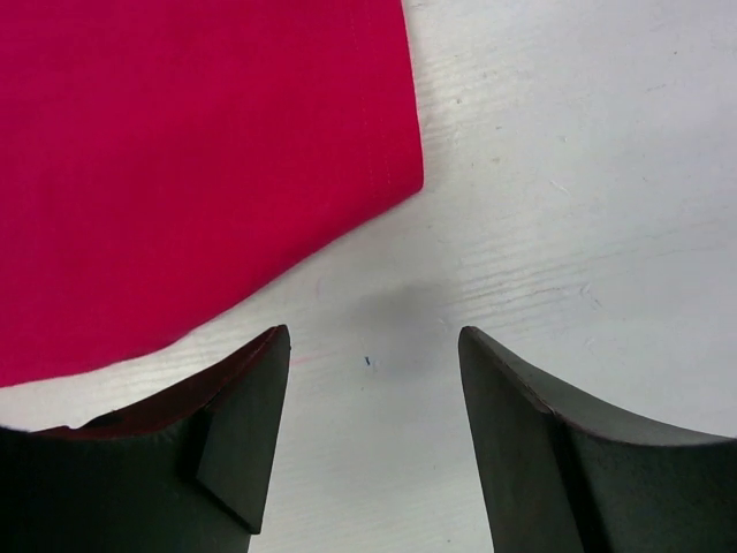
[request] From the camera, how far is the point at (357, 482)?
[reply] The camera is 21.5cm from the point at (357, 482).
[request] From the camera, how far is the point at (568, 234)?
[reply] The camera is 18.8cm from the point at (568, 234).
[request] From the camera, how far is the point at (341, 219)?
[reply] The camera is 18.5cm from the point at (341, 219).
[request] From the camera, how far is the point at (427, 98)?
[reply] The camera is 17.9cm from the point at (427, 98).
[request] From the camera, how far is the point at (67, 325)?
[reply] The camera is 19.8cm from the point at (67, 325).
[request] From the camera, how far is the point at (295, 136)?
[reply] The camera is 18.0cm from the point at (295, 136).
